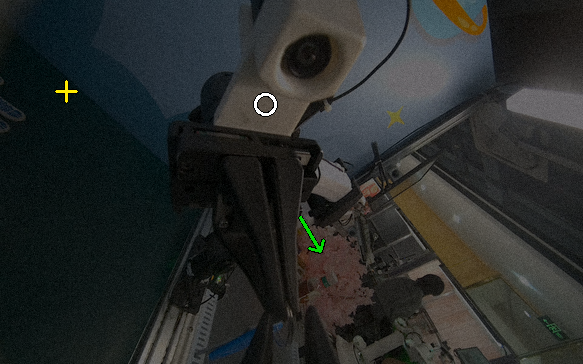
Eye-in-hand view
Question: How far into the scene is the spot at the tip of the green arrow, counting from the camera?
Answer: Relative to the camera, the spot at the tip of the green arrow sits at a depth of 105.2 centimetres.

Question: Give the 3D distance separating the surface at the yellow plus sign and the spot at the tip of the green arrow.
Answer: The distance from the surface at the yellow plus sign to the spot at the tip of the green arrow is 101.9 centimetres.

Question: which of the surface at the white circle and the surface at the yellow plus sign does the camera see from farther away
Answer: Comparing the surface at the yellow plus sign and the surface at the white circle, the more distant object is the surface at the yellow plus sign.

